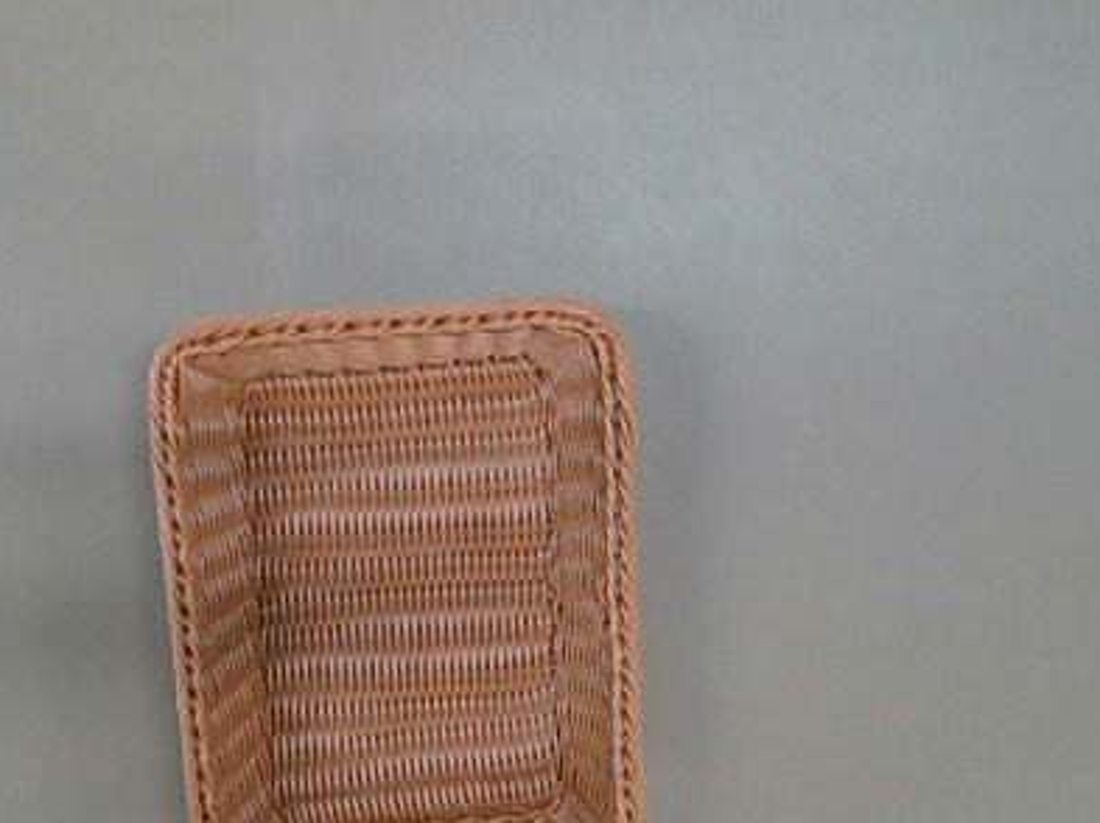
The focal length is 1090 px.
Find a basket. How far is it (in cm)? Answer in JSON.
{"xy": [396, 482], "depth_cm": 61.2}
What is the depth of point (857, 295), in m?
0.603
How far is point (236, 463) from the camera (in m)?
0.605
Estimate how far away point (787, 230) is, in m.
0.596
